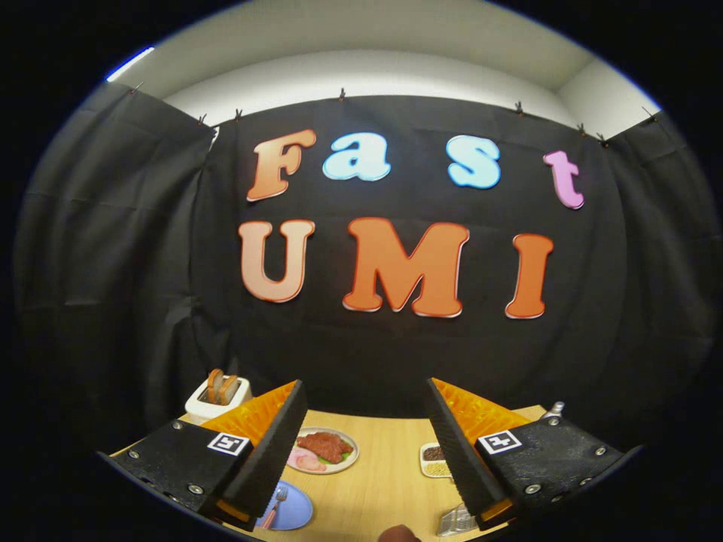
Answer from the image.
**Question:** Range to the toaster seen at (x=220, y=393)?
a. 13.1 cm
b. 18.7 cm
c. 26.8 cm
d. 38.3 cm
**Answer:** d

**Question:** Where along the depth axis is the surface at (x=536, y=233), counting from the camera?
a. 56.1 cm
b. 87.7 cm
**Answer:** a

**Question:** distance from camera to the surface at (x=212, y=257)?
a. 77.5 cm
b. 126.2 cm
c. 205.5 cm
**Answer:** a

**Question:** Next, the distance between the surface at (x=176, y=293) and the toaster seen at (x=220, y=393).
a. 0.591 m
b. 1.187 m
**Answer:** a

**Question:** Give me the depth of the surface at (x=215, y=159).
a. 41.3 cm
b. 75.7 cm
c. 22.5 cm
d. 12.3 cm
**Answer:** b

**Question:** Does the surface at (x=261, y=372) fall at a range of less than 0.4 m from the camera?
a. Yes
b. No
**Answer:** b

